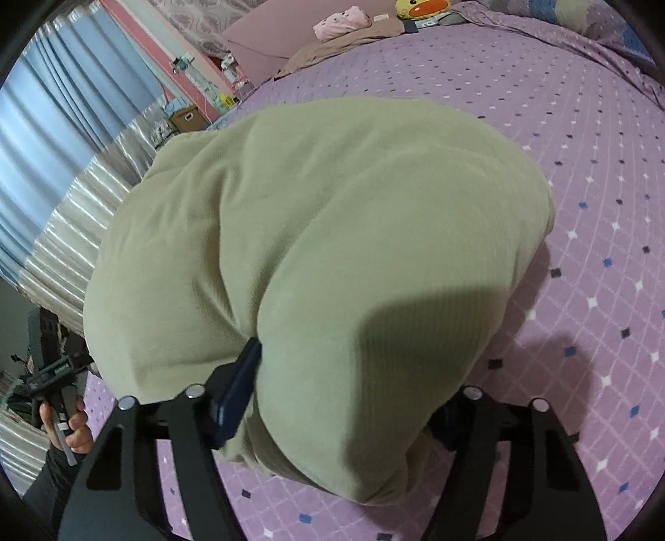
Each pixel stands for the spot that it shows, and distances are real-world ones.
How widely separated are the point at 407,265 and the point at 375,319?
1.9cm

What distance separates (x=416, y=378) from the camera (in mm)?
69

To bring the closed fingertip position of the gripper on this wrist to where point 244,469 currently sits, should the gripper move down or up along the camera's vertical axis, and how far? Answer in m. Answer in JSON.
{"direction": "down", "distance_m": 0.111}

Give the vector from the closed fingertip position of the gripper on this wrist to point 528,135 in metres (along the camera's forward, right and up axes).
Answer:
(0.051, 0.202, 0.180)

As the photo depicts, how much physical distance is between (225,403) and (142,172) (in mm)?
2201

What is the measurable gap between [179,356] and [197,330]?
22mm

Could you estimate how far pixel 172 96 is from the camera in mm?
1496

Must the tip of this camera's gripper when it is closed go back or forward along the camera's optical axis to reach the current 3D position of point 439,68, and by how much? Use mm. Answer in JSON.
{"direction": "forward", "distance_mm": 220}

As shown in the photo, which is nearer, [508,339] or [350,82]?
[508,339]

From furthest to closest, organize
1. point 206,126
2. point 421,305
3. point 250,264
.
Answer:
point 206,126 > point 250,264 > point 421,305

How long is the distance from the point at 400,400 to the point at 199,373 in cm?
9.9

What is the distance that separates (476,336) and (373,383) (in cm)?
3.4

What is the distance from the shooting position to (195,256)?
0.12 meters

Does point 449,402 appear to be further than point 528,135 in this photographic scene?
No

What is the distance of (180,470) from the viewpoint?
0.04 m

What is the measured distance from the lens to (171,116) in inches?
55.98

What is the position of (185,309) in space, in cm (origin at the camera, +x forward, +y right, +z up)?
(11.1, -7.3, -1.7)

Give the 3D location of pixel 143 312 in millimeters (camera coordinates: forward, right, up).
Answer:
(115, -107, -22)

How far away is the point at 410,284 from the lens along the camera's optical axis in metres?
0.07

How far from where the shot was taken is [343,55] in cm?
78.6

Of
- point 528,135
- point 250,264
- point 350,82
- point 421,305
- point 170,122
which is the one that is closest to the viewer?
point 421,305

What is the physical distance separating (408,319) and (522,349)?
0.10 meters

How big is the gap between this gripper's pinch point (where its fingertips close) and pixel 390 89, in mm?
443

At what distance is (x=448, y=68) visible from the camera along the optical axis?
0.34 meters

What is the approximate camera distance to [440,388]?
0.228 ft

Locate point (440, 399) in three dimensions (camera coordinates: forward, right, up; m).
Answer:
(0.069, 0.034, -0.039)

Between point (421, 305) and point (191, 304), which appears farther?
point (191, 304)
